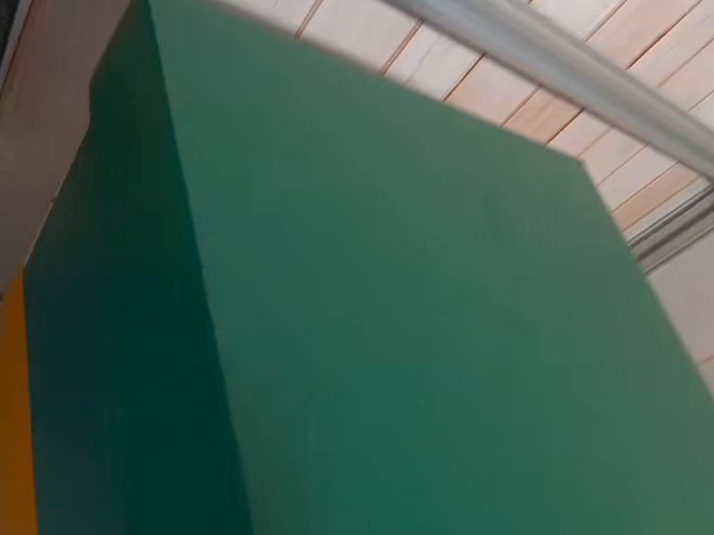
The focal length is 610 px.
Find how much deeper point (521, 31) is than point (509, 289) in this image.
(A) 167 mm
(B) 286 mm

A

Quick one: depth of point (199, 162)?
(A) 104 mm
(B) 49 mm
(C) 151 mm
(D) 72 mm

C

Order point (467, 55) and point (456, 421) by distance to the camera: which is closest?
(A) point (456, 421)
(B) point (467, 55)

A

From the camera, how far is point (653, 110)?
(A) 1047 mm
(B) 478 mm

B

